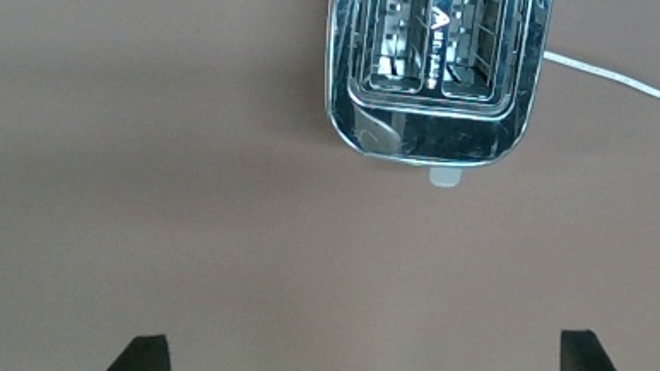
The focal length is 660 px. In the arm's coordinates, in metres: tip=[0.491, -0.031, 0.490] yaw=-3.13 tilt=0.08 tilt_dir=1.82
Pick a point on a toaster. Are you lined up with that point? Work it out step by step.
Toaster: pixel (445, 7)
Going straight down, the gripper lands at: (380, 101)
Offset right in the image ≈ 0.047 m
Offset up in the image ≈ 0.064 m
Image right, in the arm's axes = (cos(yaw), sin(yaw)) = (cos(-3.13), sin(-3.13)) = (-1.000, -0.012)
Image up, in the arm's axes = (-sin(yaw), cos(yaw)) = (0.012, -1.000)
Move = offset right × image right + offset up × image up = 0.047 × (-1.000, -0.012) + 0.064 × (0.012, -1.000) = (-0.046, -0.065) m
Goal = tip + move = (0.491, -0.031) + (-0.046, -0.065) = (0.445, -0.096) m
Length of the move = √((-0.046)² + (-0.065)²) = 0.080 m
Lined up (within 0.02 m)? 0.080 ≥ 0.02, so no
